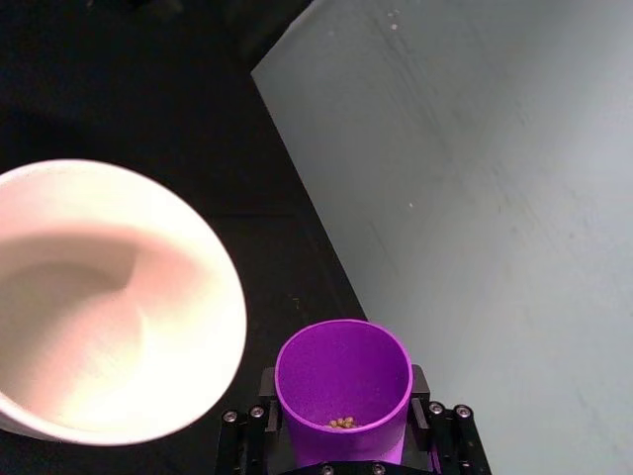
Q: Determine whether the surface at [45, 82] is positioned at a distance of less than 50 cm from the camera.
[a] Yes
[b] No
A: [a]
Q: Is the surface at [443, 153] nearer than 200 cm to the camera or not?
[a] No
[b] Yes
A: [b]
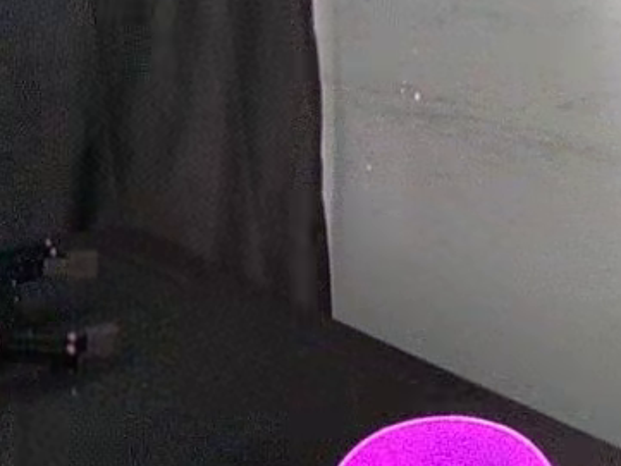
Q: Determine whether the surface at [35, 202] is positioned at a distance of less than 70 cm from the camera.
[a] Yes
[b] No
A: [b]
Q: Is the surface at [100, 308] nearer than 40 cm to the camera or not?
[a] Yes
[b] No
A: [b]
